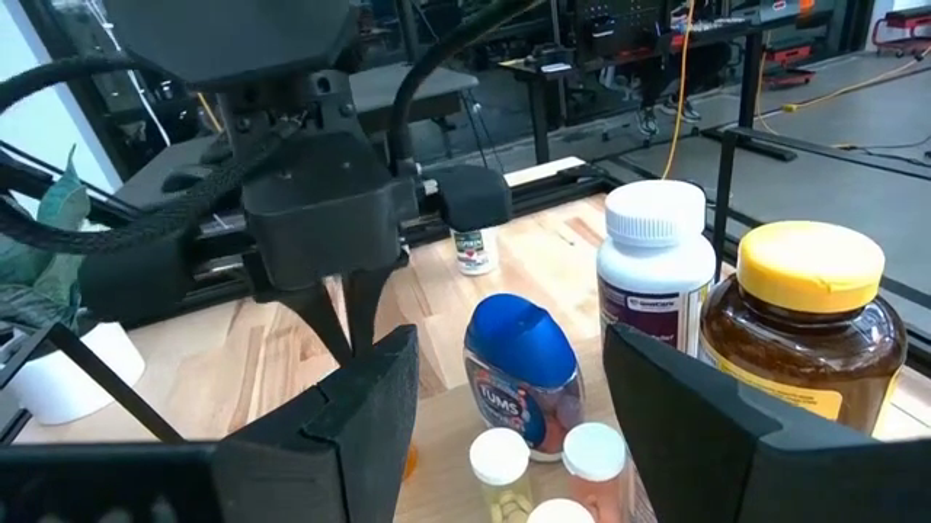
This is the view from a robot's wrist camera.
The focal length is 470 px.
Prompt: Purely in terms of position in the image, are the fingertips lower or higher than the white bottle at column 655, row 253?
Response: The fingertips are lower in the image.

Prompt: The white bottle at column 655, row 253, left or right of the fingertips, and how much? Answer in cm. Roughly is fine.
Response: About 8 cm to the right.

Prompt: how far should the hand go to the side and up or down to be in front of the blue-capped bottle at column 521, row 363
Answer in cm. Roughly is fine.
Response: Needs 1 cm to the right and 7 cm down to point at the blue-capped bottle at column 521, row 363.

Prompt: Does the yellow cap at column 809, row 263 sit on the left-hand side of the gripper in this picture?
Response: no

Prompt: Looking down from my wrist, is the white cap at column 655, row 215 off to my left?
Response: no

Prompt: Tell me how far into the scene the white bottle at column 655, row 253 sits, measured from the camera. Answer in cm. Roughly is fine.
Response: Around 24 cm.

